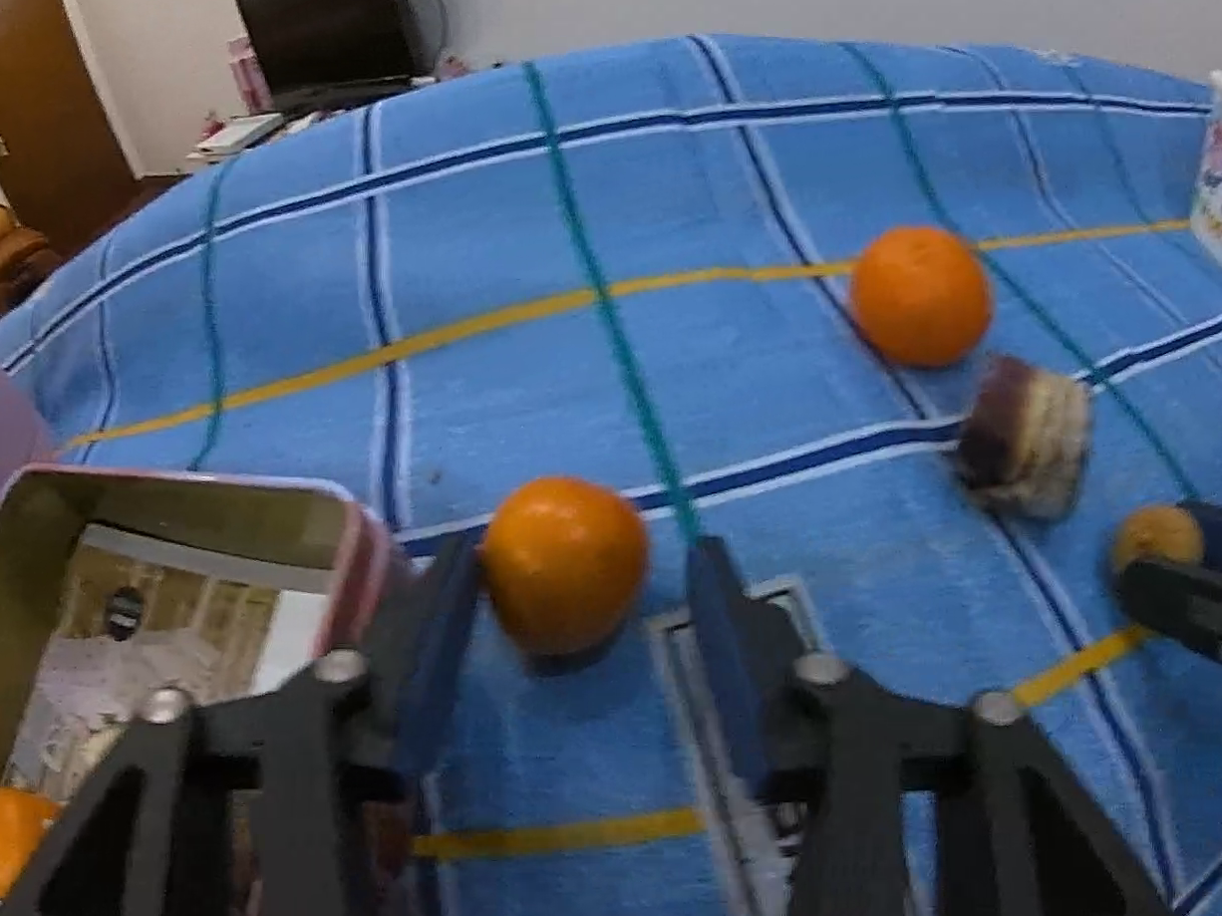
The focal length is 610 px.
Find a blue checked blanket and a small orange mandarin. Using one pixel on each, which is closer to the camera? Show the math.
Blue checked blanket: pixel (281, 287), depth ≈ 21.6 cm
Small orange mandarin: pixel (563, 543), depth ≈ 11.2 cm
Comparison: 11.2 < 21.6
Answer: small orange mandarin
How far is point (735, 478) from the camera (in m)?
0.155
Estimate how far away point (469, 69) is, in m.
1.418
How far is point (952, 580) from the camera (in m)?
0.122
